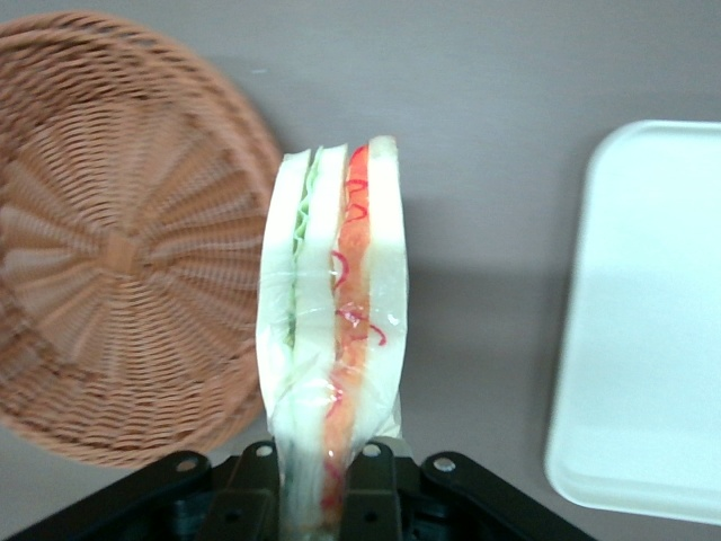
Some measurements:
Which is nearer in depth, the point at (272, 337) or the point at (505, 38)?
the point at (272, 337)
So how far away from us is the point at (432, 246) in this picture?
roughly 12 inches
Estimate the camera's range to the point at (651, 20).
roughly 10 inches
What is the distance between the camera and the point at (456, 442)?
roughly 13 inches
